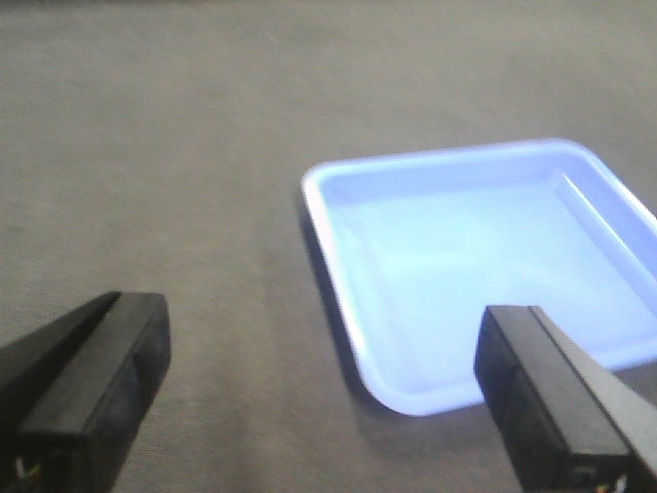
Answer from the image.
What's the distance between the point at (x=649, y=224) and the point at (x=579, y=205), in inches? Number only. 3
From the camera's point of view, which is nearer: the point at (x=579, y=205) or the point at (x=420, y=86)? point at (x=579, y=205)
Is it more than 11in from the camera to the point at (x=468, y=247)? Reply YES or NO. YES
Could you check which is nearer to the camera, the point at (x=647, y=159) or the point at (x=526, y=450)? point at (x=526, y=450)
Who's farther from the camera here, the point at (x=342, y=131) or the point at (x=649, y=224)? point at (x=342, y=131)
